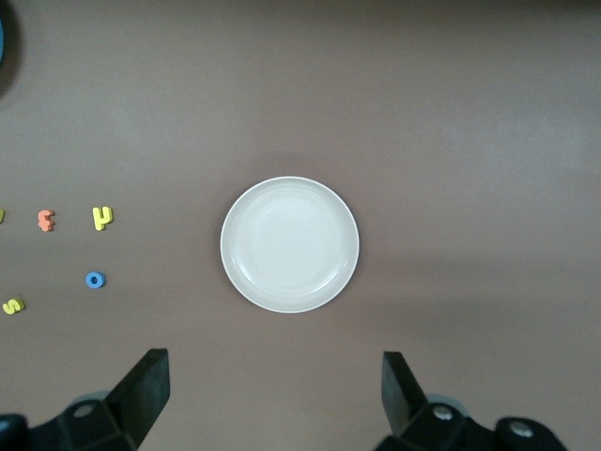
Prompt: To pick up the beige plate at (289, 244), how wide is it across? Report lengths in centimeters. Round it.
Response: 20 cm

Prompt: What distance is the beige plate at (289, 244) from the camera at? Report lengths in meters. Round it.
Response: 0.54 m

